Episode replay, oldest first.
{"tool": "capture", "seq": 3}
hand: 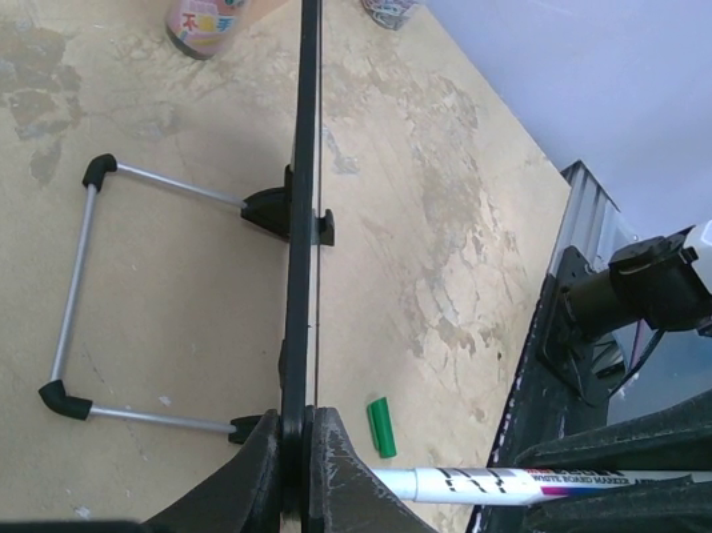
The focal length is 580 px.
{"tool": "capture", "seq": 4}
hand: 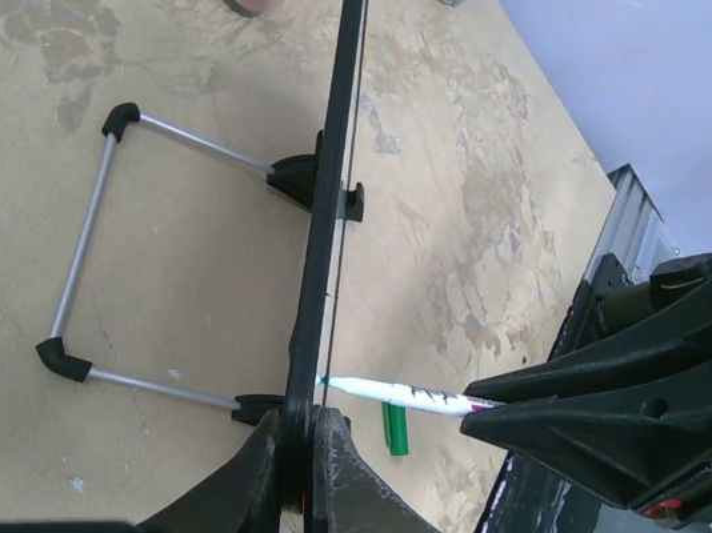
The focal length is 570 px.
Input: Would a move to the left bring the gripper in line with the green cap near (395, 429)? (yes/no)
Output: no
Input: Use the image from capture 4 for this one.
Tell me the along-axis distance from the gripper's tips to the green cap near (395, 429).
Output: about 125 millimeters
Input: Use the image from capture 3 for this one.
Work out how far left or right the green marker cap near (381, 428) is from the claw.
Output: 39 millimeters right
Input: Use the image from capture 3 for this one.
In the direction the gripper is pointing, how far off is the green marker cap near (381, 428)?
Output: about 135 millimeters
